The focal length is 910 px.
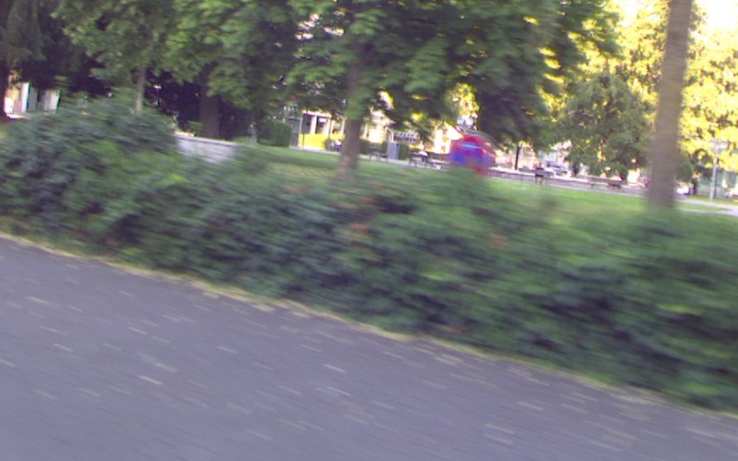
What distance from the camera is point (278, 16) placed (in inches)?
669

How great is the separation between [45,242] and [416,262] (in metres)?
3.94

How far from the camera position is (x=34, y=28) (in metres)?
28.8

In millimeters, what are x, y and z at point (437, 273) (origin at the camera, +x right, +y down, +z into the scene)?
(492, 294, 6621)

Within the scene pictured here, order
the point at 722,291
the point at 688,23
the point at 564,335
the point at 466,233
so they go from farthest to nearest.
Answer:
the point at 688,23, the point at 466,233, the point at 564,335, the point at 722,291

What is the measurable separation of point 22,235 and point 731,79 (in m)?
79.3

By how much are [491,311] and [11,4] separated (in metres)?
28.4

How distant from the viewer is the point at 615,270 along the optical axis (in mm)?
6043

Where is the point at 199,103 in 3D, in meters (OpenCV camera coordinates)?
(-7.56, -5.45, 39.86)

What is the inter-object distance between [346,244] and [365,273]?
325 mm

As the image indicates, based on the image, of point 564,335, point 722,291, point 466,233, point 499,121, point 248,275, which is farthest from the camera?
point 499,121

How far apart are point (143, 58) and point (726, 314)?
1897 cm

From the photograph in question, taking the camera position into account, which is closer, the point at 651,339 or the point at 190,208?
the point at 651,339

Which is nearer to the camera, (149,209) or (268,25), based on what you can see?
(149,209)

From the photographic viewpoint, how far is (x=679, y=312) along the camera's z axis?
590cm

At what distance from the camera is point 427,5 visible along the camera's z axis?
55.8 feet

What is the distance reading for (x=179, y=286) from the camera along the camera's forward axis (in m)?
7.43

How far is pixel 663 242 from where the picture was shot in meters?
5.95

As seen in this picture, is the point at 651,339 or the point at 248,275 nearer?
the point at 651,339

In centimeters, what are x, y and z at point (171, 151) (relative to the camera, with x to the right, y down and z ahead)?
(-207, -80, 934)

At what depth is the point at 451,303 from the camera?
22.0 feet

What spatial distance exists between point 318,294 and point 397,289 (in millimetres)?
768

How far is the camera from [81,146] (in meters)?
8.61
